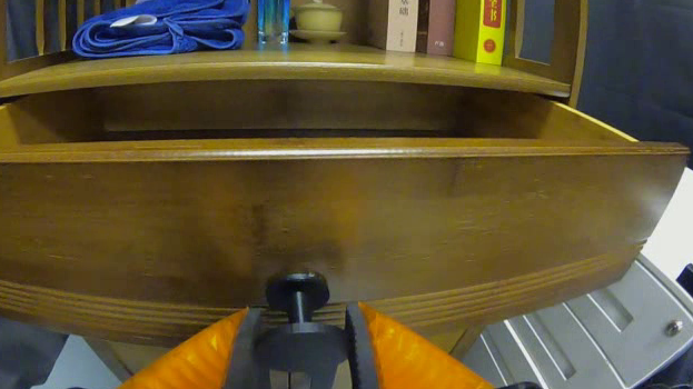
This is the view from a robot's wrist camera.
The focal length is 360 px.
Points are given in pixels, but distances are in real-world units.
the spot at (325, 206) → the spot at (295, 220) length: 0.012 metres.
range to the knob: 0.135 metres.
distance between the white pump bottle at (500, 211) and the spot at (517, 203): Not in frame.
